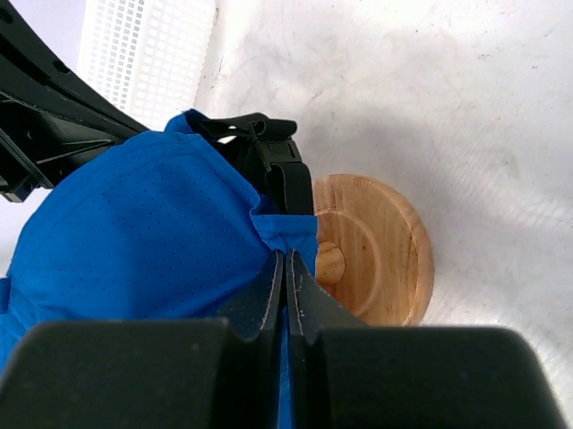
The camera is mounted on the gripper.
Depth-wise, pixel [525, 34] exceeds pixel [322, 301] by 13 centimetres.
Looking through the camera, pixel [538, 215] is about 21 centimetres away.
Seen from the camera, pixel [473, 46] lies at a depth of 24 centimetres.
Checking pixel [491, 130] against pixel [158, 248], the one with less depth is pixel [158, 248].
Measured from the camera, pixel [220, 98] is 46 centimetres away.
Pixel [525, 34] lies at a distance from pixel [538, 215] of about 12 centimetres.
